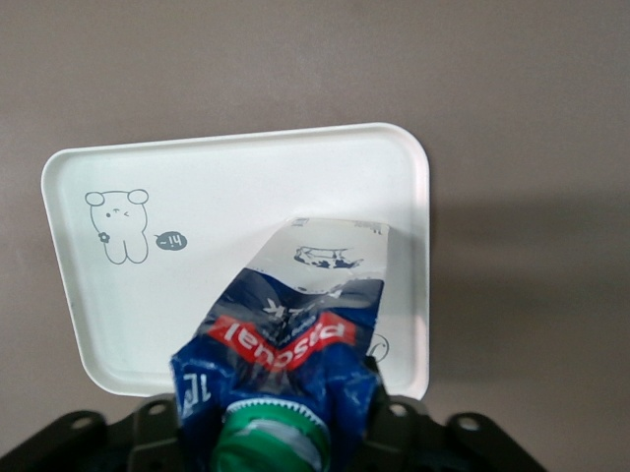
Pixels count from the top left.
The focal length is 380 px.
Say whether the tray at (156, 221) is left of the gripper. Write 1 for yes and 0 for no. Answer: 1
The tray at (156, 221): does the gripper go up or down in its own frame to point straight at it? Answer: up
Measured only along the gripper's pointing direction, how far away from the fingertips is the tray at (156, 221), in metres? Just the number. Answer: 0.157
